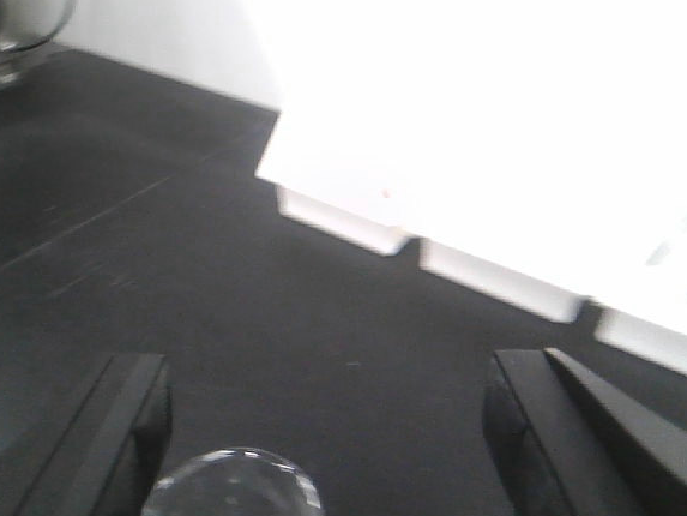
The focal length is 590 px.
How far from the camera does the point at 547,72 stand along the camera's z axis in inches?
23.51

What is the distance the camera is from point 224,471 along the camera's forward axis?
0.274 m

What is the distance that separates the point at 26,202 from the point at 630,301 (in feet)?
1.856

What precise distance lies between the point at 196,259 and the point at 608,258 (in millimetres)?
345

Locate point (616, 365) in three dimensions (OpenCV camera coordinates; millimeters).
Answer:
(209, 82, 464)

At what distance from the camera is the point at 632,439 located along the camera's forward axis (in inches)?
3.16

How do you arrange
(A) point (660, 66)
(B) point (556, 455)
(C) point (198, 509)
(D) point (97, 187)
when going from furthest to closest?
(D) point (97, 187), (A) point (660, 66), (C) point (198, 509), (B) point (556, 455)

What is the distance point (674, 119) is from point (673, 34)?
0.078 metres

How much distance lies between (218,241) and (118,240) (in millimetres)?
95

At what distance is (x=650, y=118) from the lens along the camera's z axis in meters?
0.567

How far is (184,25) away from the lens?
0.824 meters

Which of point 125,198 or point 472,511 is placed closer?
point 472,511

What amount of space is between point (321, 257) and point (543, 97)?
28.3 cm

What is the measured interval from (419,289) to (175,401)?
8.78 inches

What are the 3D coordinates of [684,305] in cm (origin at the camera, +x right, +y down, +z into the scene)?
(24.2, 3.3, 43.1)

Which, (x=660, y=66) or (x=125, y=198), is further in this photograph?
(x=125, y=198)

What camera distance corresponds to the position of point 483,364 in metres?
0.458

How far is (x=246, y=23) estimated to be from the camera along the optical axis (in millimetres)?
764

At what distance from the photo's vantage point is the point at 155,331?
1.542ft

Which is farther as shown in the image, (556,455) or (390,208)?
(390,208)

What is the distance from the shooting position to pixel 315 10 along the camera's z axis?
70.0 centimetres

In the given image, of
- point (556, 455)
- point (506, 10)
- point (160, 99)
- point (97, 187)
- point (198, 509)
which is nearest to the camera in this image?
point (556, 455)

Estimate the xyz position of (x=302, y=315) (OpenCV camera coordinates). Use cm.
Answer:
(-3.4, 4.7, 49.1)
